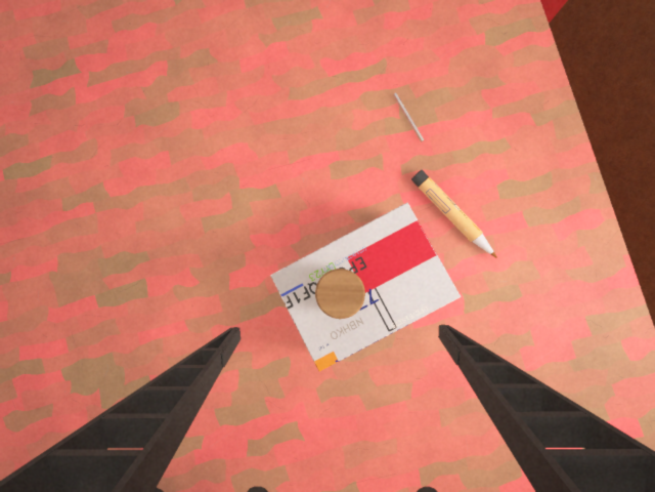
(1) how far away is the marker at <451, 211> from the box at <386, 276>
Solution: roughly 11.3 cm
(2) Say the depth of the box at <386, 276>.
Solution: roughly 26.8 cm
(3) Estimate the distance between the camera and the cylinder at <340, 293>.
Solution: roughly 22.5 cm
